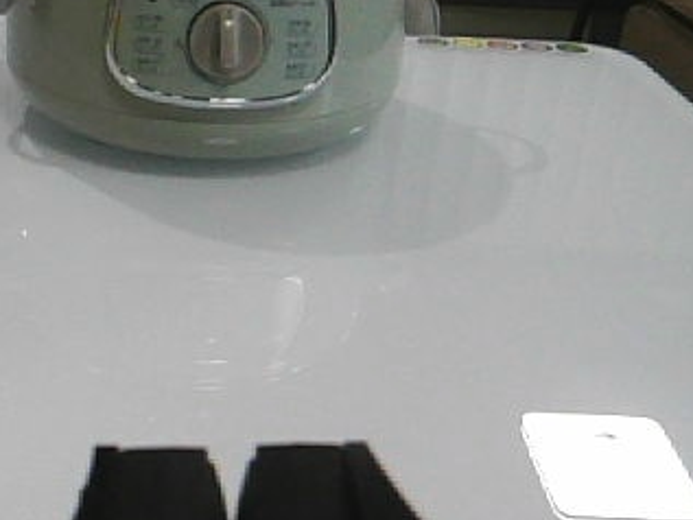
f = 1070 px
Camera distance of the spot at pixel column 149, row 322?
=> about 46.0 centimeters
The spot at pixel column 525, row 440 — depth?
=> about 42.2 centimeters
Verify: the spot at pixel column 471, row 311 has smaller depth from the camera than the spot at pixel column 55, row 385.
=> nope
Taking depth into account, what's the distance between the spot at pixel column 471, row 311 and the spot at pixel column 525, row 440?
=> about 9.5 centimeters
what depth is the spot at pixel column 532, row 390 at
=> about 45.4 centimeters
